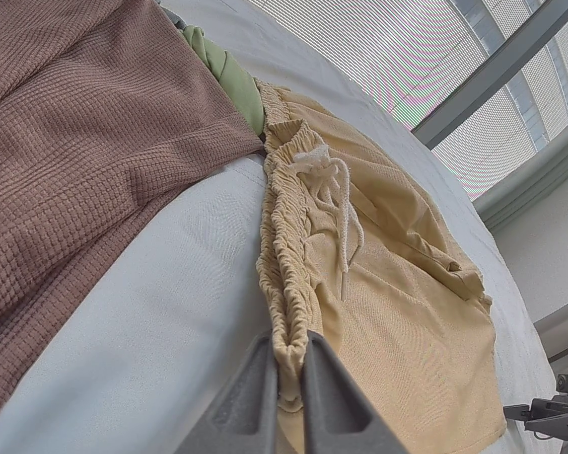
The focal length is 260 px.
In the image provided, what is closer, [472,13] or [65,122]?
[65,122]

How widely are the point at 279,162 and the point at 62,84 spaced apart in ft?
0.409

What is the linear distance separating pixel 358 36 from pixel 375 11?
0.140 meters

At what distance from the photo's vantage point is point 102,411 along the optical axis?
60mm

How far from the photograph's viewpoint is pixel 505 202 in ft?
4.924

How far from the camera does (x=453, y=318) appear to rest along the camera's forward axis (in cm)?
26.3

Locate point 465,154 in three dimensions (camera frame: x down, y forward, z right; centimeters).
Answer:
(-42.1, 136.4, 112.1)

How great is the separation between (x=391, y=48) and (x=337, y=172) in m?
1.243

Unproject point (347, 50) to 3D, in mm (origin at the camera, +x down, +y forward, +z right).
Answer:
(-805, 1014, 293)

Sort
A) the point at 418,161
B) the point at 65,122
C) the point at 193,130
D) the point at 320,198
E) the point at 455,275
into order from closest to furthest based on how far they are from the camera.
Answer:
the point at 65,122, the point at 193,130, the point at 320,198, the point at 455,275, the point at 418,161

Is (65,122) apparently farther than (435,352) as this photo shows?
No

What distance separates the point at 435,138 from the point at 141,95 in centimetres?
154.1

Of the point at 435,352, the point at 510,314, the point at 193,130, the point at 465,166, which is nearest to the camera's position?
the point at 193,130

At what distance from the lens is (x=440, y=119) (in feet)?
4.070

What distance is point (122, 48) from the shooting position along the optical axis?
11.8 cm

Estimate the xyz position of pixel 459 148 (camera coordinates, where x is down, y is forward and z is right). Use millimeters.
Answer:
(-449, 1330, 1056)

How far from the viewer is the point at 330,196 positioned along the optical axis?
0.558ft

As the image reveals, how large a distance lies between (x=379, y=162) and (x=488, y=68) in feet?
4.861

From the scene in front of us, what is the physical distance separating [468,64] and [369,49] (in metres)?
0.590

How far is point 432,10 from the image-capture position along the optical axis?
2.780 feet

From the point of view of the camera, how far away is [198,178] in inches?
5.02

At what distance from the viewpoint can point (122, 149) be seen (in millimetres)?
101

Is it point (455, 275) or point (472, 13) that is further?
point (472, 13)
